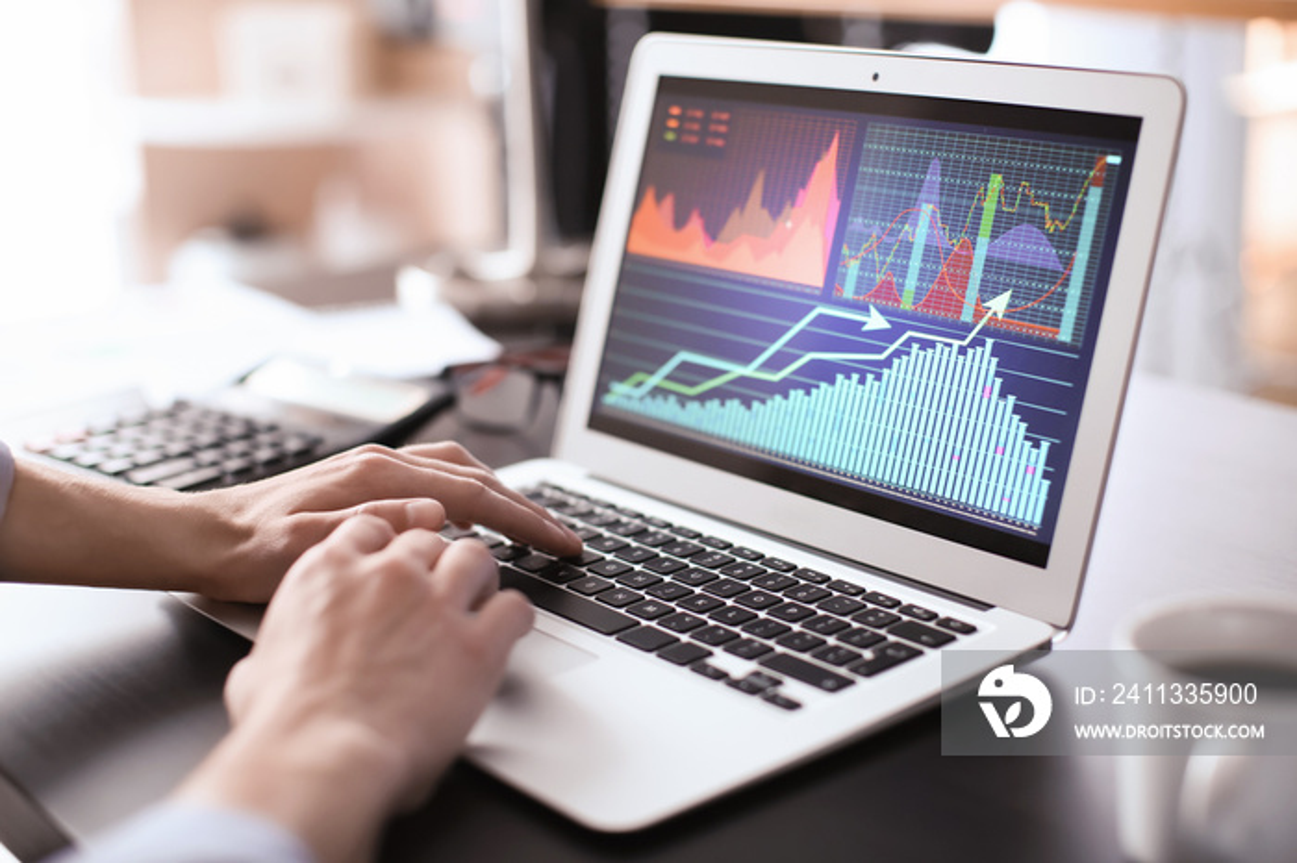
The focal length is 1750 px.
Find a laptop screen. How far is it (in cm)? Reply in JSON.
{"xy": [868, 300], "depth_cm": 78.3}
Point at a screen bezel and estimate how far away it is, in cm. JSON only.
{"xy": [834, 519], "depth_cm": 77.8}
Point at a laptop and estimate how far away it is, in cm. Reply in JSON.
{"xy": [823, 408], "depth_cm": 79.2}
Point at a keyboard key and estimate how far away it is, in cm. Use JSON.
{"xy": [566, 602], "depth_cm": 72.3}
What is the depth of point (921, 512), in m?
0.753
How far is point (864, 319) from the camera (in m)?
0.784
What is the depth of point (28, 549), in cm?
73.3
